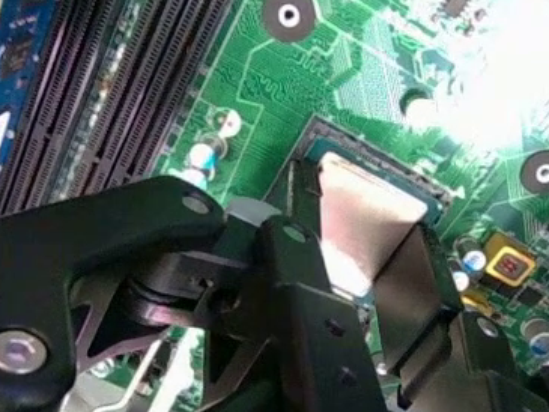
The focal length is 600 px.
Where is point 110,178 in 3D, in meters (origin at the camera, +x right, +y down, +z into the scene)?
(-0.041, -0.007, 0.154)

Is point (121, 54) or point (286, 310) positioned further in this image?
point (121, 54)

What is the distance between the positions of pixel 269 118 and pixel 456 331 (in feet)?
0.225

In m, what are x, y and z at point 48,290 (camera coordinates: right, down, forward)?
(-0.028, 0.011, 0.076)

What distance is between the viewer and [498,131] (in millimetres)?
147

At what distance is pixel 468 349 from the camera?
10.9 cm

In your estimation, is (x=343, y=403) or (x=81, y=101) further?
(x=81, y=101)

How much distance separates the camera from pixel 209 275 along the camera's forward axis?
0.346 ft

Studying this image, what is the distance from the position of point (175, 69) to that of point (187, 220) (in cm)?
5.2

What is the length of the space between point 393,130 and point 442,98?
0.014 m

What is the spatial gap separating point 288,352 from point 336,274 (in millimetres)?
78

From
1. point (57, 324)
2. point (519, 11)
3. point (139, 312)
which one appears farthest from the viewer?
point (519, 11)

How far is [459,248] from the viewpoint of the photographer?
0.519 feet

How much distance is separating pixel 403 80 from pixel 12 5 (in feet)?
0.274

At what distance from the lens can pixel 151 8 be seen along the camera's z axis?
13.7cm

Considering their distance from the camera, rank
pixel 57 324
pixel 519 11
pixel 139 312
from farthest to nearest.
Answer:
pixel 519 11 → pixel 139 312 → pixel 57 324

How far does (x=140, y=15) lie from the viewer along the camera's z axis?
0.454 feet

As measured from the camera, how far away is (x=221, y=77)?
0.147 metres

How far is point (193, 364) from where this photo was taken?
17.8cm

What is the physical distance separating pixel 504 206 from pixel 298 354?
0.097 metres

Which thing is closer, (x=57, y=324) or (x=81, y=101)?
(x=57, y=324)

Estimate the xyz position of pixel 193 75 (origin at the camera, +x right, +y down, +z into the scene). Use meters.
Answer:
(-0.019, -0.031, 0.146)

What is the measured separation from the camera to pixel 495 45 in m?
0.138
